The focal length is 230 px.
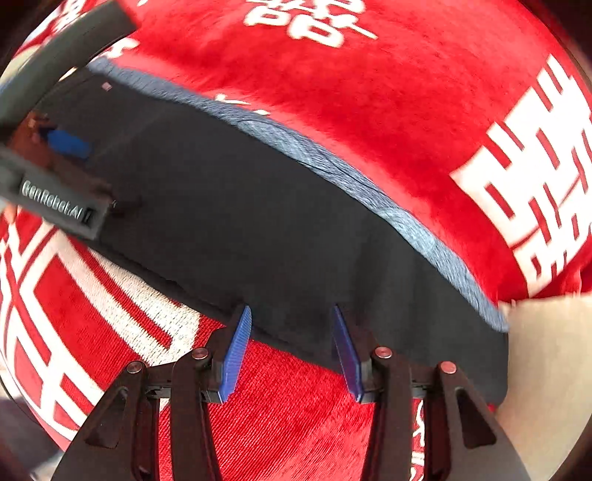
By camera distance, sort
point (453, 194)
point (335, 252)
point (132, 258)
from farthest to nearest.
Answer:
point (453, 194), point (335, 252), point (132, 258)

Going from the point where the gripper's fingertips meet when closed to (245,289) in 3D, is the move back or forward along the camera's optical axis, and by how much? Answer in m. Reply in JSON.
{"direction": "forward", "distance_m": 0.030}

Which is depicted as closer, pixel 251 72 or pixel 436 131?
pixel 436 131

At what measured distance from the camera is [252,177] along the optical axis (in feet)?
0.663

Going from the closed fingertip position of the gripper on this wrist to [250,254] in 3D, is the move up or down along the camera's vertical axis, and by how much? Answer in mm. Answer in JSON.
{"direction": "up", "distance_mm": 34}

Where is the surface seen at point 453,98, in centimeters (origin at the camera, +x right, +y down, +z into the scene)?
(19.3, -18.0, 17.1)

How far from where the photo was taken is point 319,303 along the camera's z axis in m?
0.167

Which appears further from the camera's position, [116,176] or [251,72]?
[251,72]

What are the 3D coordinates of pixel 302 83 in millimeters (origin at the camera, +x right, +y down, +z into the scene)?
(17, -228, 249)

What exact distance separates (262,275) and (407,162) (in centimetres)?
24.6

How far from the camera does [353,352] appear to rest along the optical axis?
8.2cm

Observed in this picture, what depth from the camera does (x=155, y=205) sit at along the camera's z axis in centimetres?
16.6

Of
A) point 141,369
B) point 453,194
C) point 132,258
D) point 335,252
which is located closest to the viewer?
point 141,369

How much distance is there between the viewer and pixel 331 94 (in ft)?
0.803

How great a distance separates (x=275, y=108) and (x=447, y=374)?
1.112 feet

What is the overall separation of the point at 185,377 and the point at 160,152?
214 mm

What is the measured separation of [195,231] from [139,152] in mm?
121

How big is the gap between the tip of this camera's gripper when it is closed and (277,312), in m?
0.031

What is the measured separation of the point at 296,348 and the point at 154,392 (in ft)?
0.341

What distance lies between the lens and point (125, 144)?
0.601 feet

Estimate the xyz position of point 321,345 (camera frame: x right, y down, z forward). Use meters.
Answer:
(0.022, 0.068, 0.154)

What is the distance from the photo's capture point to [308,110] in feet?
0.905

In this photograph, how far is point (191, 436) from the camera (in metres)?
0.041

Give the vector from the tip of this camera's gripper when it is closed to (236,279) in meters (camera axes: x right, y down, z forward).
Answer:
(-0.040, -0.016, 0.032)

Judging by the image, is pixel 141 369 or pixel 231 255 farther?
pixel 231 255

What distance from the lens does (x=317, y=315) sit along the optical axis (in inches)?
6.39

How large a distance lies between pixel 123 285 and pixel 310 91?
308mm
